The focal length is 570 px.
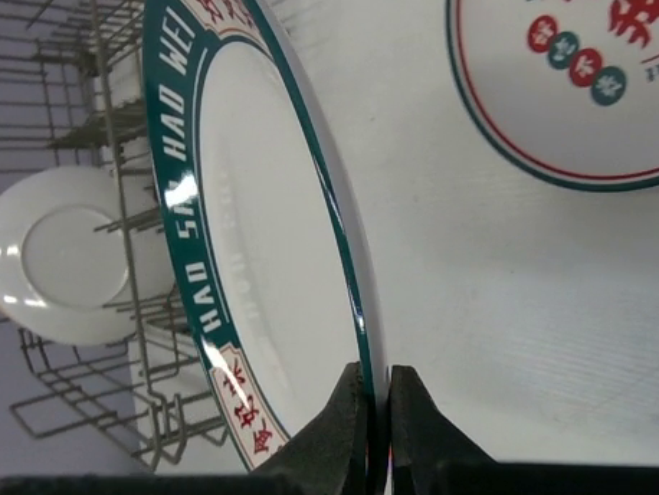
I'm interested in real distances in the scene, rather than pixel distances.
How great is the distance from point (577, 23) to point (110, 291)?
1.755ft

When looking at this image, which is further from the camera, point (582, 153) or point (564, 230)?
point (564, 230)

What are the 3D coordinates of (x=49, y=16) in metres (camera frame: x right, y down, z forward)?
(-0.344, -0.284, 0.754)

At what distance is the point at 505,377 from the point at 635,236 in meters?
0.12

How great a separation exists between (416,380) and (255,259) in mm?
137

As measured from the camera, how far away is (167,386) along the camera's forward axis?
82.2 centimetres

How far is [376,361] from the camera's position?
12.0cm

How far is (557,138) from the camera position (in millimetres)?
282

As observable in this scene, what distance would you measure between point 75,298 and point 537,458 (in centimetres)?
50.9

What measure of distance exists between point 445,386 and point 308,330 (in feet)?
0.69

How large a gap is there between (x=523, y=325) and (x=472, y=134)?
12.5cm

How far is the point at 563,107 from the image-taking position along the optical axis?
0.946 feet

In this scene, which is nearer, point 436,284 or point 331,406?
point 331,406

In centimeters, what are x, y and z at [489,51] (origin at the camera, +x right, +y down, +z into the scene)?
(9.0, -11.0, 31.8)

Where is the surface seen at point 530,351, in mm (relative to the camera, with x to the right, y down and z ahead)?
(124, 64, 337)

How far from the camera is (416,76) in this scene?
392mm

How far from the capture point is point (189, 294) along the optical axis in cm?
29.1

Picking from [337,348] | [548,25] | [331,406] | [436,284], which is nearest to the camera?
[331,406]

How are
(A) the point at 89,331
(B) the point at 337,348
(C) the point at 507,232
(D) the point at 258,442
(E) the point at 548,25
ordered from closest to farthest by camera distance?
(B) the point at 337,348 < (D) the point at 258,442 < (E) the point at 548,25 < (C) the point at 507,232 < (A) the point at 89,331

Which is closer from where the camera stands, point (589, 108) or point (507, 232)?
point (589, 108)

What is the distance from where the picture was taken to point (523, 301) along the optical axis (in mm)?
338

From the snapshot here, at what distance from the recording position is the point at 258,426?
263 mm

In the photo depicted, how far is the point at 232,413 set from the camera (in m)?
0.28
